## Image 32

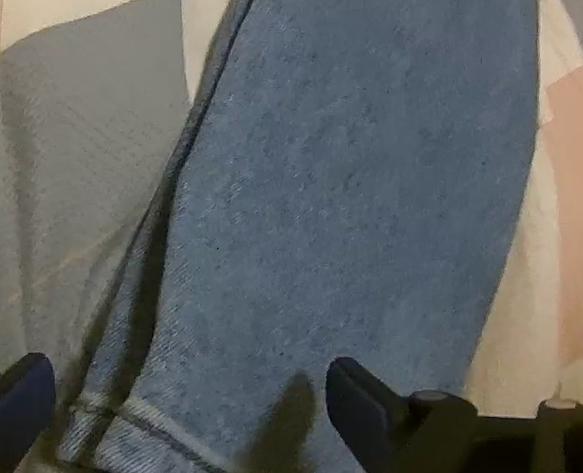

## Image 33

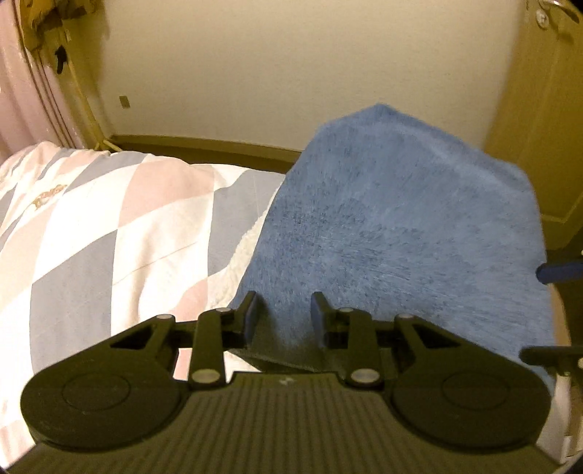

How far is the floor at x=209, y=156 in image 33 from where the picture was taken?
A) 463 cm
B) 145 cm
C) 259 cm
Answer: B
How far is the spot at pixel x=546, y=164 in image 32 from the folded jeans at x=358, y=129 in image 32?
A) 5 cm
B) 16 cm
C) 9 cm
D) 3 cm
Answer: B
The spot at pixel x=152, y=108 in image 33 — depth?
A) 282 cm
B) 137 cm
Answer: B
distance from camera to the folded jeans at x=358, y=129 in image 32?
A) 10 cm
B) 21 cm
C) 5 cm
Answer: B
